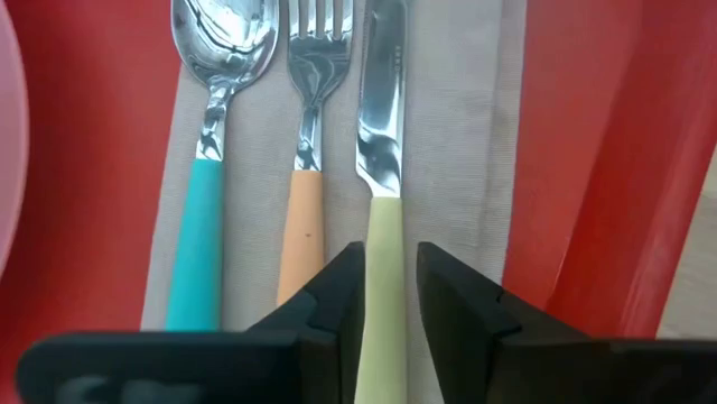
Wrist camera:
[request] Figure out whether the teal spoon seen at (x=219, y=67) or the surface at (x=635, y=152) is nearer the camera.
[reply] the surface at (x=635, y=152)
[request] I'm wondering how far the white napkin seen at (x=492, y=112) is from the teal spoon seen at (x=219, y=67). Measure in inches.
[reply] 4.0 inches
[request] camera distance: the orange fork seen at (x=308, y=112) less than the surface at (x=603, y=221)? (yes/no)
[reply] no
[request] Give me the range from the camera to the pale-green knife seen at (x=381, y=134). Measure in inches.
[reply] 4.9 inches
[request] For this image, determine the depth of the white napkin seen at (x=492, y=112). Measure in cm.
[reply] 12.2 centimeters
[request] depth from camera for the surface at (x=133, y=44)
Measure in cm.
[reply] 15.4 centimeters
